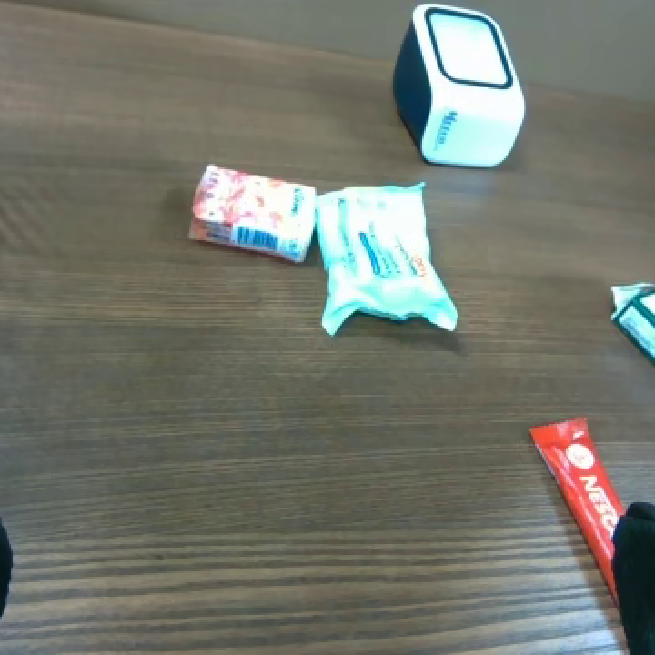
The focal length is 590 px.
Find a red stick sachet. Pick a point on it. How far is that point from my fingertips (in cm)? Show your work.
Where the fingertips would meet: pixel (308, 537), depth ≈ 9.5 cm
Red stick sachet: pixel (561, 439), depth ≈ 32.5 cm
Forward = object depth - fingertip depth = 32.5 - 9.5 = 23.0 cm
Right of the fingertips ≈ 13.7 cm
Down from the fingertips ≈ 2.7 cm
Distance = sqrt(forward^2 + right^2 + down^2) = sqrt(23.0^2 + 13.7^2 + 2.7^2) = 26.9 cm
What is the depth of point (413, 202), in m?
0.397
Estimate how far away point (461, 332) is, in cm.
37.5
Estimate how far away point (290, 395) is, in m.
0.313
